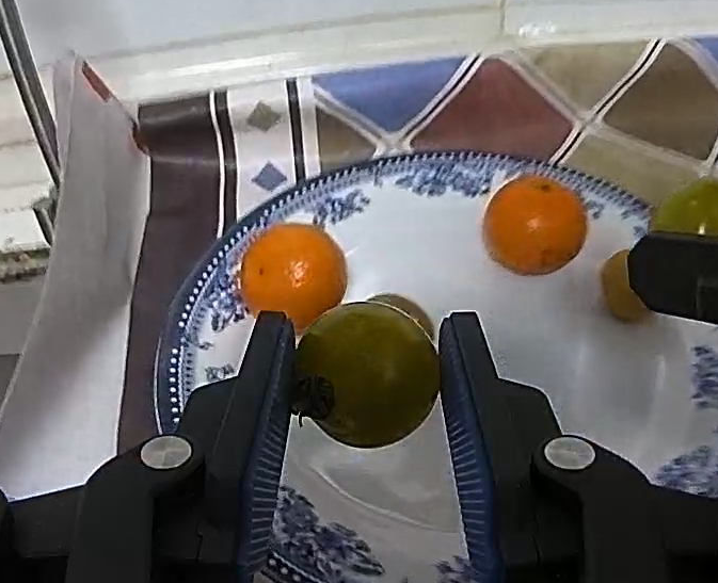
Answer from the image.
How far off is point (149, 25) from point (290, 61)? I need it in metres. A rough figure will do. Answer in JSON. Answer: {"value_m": 0.08}
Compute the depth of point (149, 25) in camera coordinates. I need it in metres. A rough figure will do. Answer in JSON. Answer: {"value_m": 0.30}
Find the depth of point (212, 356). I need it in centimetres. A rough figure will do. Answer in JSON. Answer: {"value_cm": 24}
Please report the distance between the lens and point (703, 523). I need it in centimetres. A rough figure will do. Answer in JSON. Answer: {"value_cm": 7}
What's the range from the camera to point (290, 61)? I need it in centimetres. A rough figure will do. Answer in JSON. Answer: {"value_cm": 32}
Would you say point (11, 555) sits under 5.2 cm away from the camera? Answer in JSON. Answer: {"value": false}
